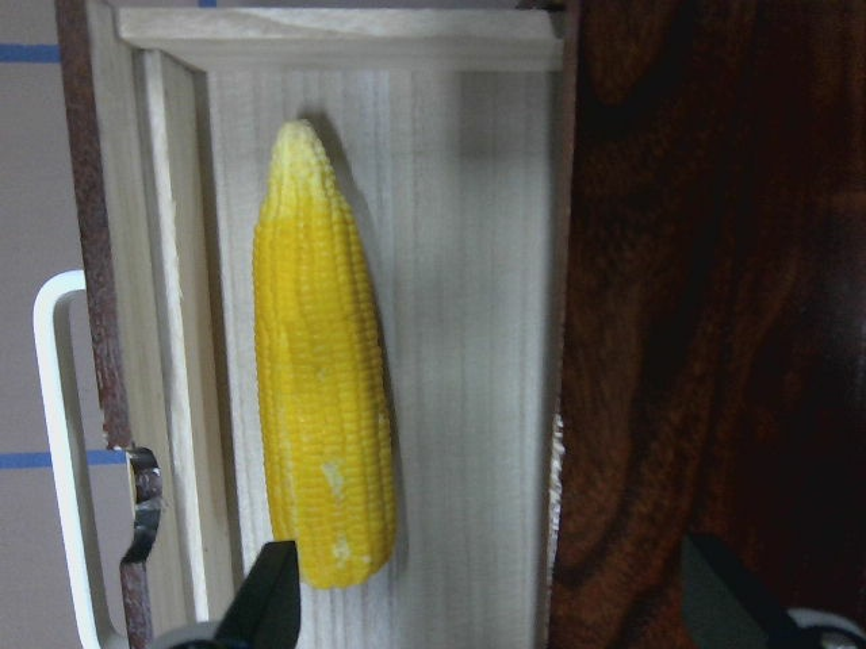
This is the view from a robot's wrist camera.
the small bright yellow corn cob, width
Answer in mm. About 46mm.
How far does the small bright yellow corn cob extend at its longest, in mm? My estimate is 177mm.
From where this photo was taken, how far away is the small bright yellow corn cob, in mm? 232mm or so.
